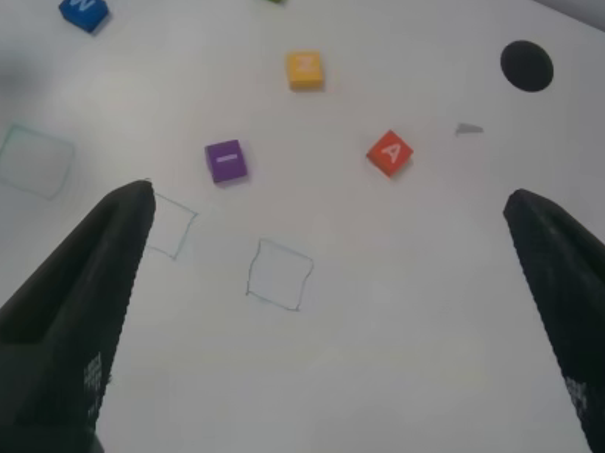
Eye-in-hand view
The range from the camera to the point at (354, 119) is 45.3 cm.
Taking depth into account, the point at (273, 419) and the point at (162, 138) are 25.6 cm apart.
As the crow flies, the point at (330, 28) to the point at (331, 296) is 26.1 cm.
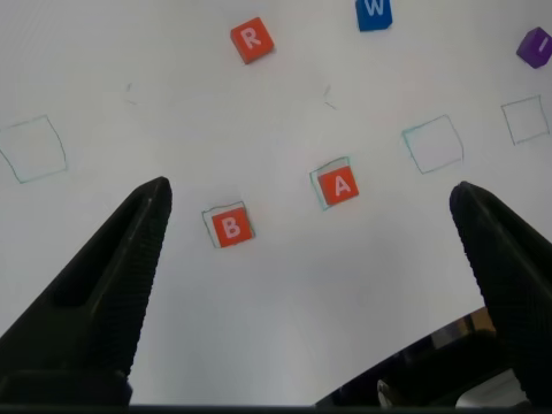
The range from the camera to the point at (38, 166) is 32.1 cm.
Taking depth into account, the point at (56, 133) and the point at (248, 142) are 16.8 cm apart.
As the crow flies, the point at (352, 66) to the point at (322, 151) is 9.2 cm.
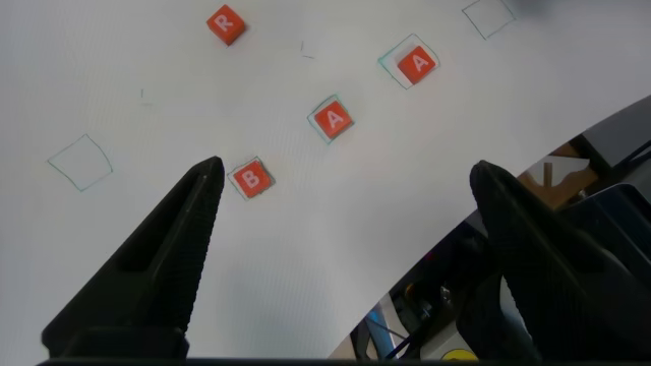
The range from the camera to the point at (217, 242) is 35.7 cm.
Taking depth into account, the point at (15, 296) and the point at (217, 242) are 21.3 cm apart.
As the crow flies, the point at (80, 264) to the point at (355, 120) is 33.6 cm.
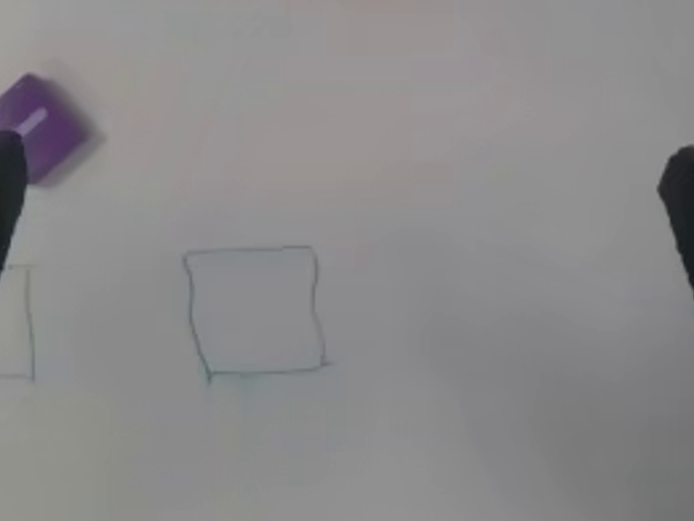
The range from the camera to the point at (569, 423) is 34.8 cm.
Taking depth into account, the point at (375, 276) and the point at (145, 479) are 11.8 cm apart.
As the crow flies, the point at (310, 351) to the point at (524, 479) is 9.7 cm.
